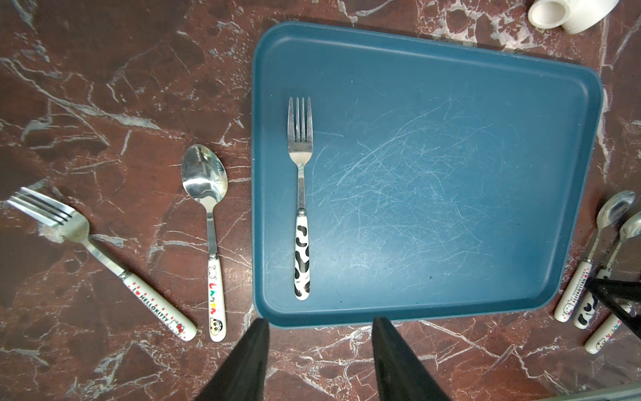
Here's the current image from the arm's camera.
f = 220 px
> What's the distance between pixel (530, 343) and pixel (225, 263)? In cm, please.
42.2 centimetres.
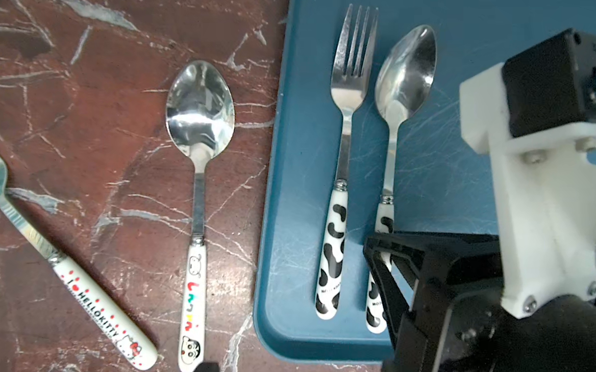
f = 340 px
> What's the distance between pixel (441, 151) and pixel (188, 137)? In cm, please.
16.1 centimetres.
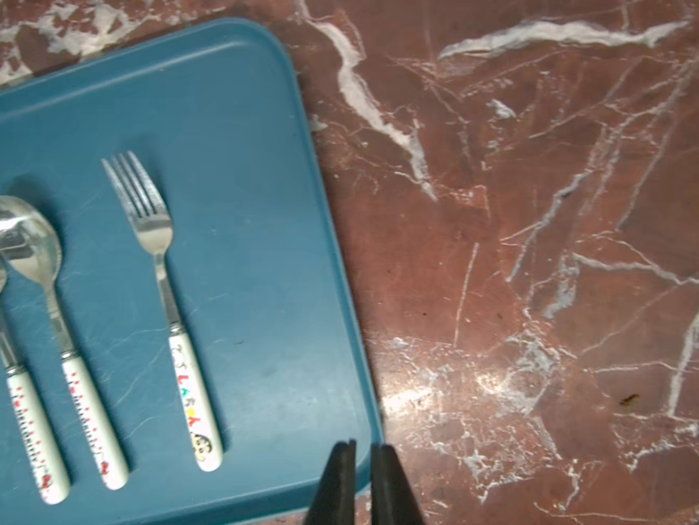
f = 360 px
> What's the distance between pixel (40, 338) and pixel (242, 453)? In cm, please.
14.6 centimetres.
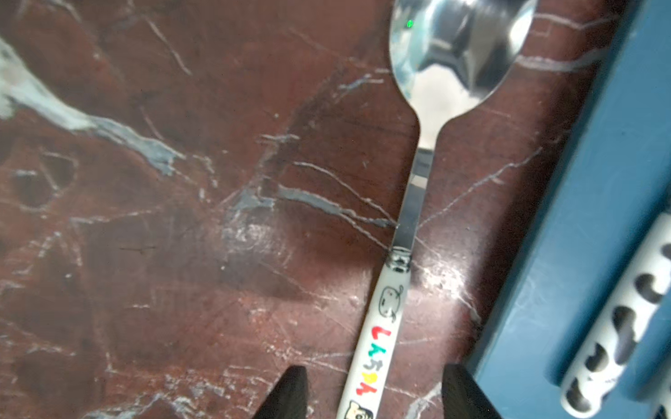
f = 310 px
> What's the distance between pixel (402, 281) and pixel (644, 115)? In cm, please.
9.1 centimetres.
